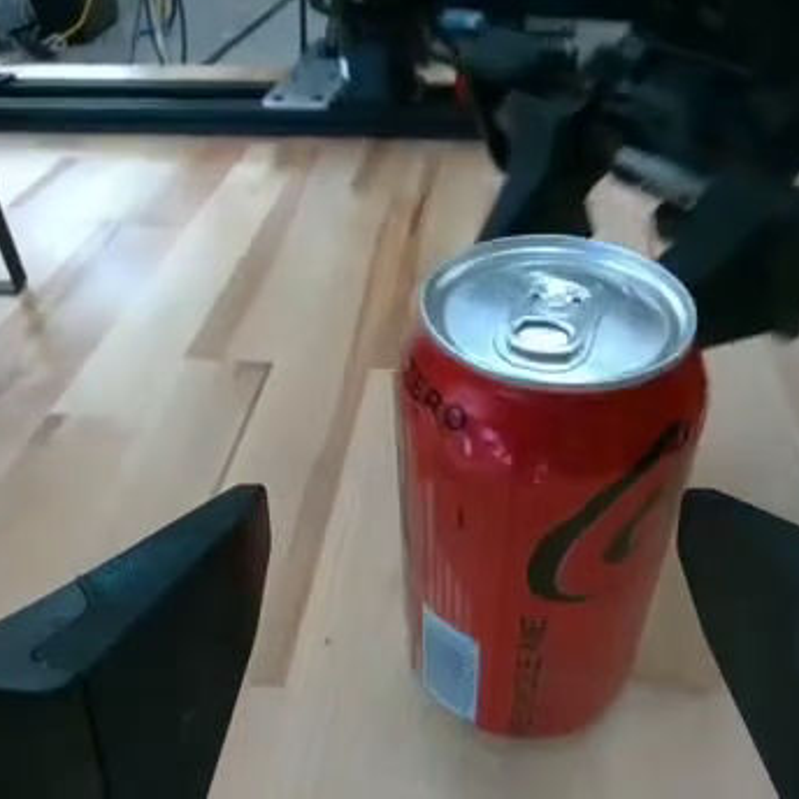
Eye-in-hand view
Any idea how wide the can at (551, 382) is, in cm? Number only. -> 5.8
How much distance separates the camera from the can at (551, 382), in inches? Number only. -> 5.1
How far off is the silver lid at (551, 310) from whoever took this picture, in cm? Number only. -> 14.3
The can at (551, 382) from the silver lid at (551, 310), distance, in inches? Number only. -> 0.8
